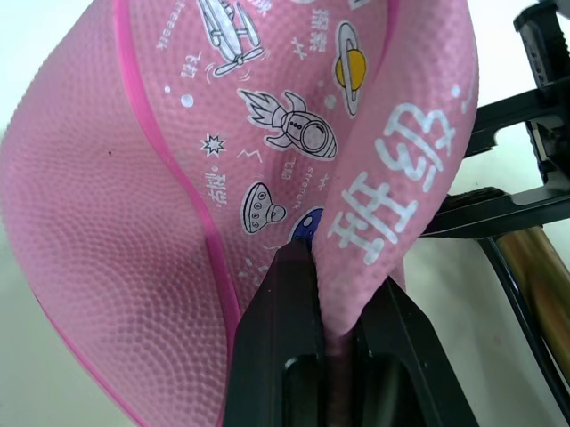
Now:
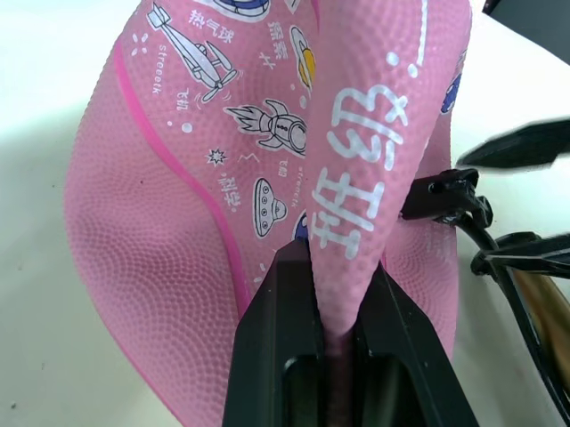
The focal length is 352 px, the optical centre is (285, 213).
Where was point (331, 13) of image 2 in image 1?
moved
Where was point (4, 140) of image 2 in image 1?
out of view
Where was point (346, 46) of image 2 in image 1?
moved
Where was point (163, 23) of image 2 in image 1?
out of view
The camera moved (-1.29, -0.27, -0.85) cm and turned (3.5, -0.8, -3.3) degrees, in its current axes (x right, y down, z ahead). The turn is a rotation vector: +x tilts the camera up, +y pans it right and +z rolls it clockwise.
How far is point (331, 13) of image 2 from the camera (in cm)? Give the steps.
In image 1: it moved, so can't triangulate
Depth ≈ 5.9 cm
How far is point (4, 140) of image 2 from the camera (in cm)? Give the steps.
In image 1: out of view, so can't triangulate
Depth ≈ 20.5 cm
